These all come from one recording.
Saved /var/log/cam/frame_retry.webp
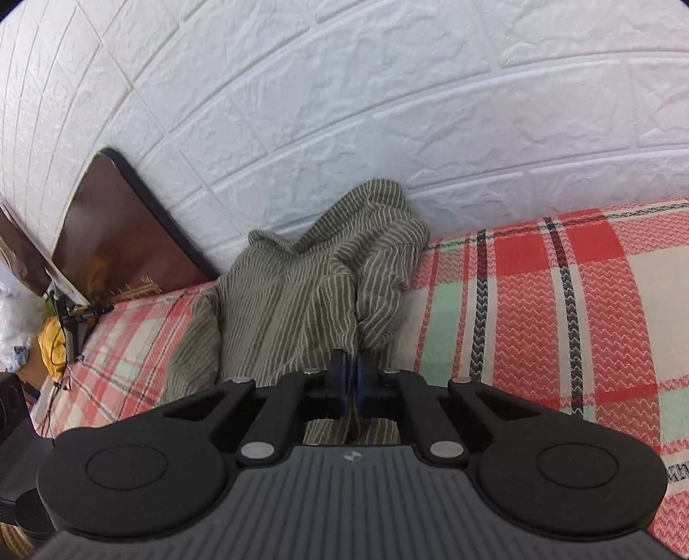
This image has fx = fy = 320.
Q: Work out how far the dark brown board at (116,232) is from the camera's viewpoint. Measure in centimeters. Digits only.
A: 42.4
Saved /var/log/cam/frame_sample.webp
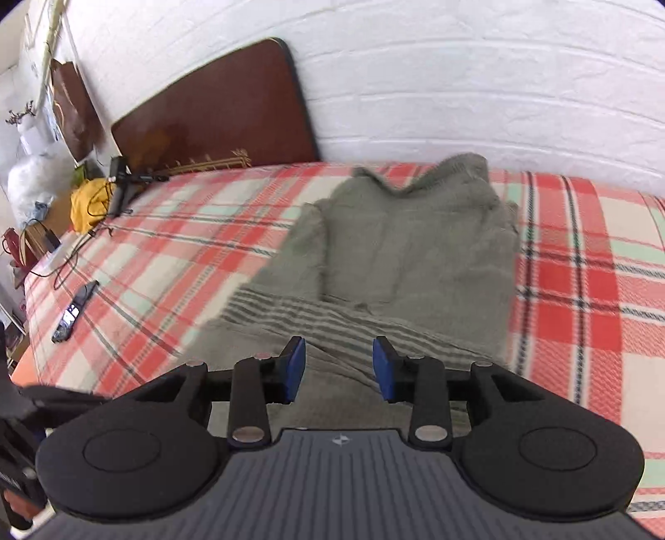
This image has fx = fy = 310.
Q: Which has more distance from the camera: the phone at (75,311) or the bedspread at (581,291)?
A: phone
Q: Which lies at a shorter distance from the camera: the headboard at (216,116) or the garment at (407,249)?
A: garment
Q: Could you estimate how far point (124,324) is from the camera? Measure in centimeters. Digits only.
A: 34.4
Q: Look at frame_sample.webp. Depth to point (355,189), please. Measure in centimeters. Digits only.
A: 35.2
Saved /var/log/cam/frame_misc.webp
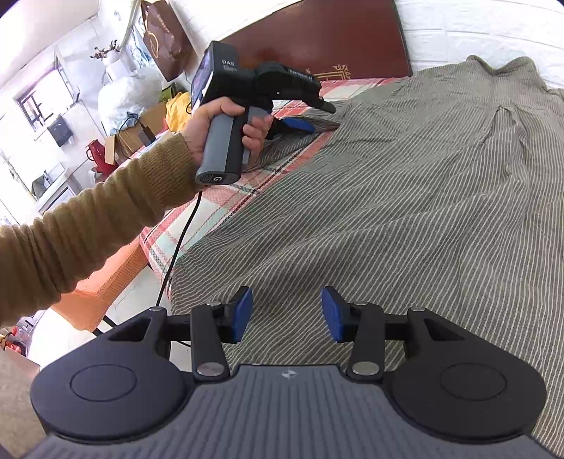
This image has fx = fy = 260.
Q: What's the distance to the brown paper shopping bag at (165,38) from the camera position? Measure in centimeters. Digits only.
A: 85.4
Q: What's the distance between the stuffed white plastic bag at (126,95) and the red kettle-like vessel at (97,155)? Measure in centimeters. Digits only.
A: 82.4
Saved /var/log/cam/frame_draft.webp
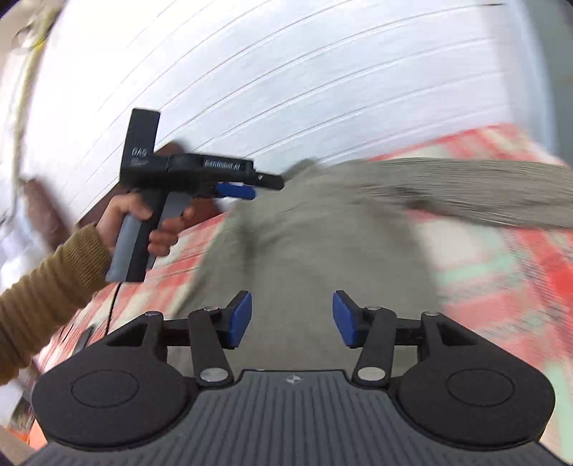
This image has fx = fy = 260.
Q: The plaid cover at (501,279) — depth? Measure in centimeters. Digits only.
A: 19.1
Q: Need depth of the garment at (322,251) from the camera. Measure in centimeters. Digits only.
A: 35.9
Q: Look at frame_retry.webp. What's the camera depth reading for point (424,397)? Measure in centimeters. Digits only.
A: 8.0
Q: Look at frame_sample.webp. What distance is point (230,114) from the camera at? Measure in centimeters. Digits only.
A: 55.0
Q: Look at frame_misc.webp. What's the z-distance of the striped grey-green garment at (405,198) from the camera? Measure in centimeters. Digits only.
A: 22.9
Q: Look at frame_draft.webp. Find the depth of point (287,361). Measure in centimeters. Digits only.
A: 24.3
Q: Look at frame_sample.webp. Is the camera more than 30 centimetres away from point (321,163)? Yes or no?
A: yes
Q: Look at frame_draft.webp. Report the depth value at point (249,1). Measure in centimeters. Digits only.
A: 40.4
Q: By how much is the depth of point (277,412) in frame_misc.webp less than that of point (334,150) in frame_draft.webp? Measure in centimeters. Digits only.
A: 52.8
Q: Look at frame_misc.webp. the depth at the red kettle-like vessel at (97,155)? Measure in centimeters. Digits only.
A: 165.5
